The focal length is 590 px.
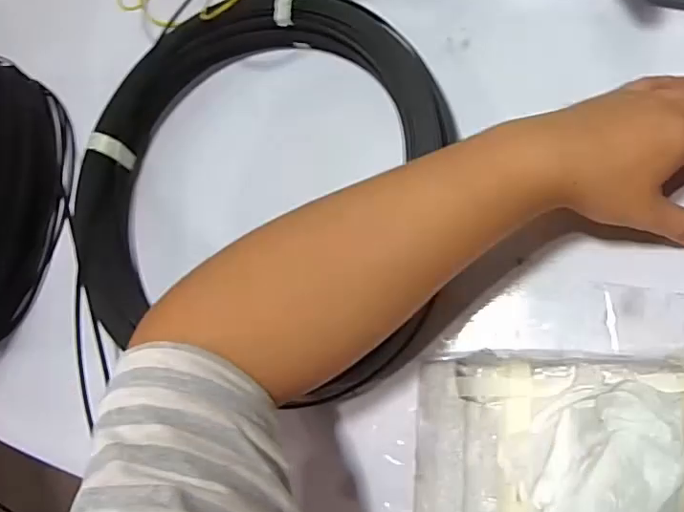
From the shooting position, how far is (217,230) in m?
0.460

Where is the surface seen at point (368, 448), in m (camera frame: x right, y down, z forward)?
(0.012, 0.126, 0.375)

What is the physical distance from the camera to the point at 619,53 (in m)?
0.372

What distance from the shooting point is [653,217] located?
11.92 inches

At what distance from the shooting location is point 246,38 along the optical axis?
0.441 metres

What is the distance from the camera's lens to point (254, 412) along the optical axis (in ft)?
0.946

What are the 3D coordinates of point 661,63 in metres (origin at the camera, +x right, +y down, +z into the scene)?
(0.225, -0.137, 0.360)

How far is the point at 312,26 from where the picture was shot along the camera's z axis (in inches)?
16.63

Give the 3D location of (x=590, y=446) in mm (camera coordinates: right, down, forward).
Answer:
(130, 110, 295)

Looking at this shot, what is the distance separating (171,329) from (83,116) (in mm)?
329

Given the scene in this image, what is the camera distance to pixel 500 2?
41.4 centimetres

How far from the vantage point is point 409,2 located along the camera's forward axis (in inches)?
17.23

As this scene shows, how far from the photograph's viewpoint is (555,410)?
30.7cm
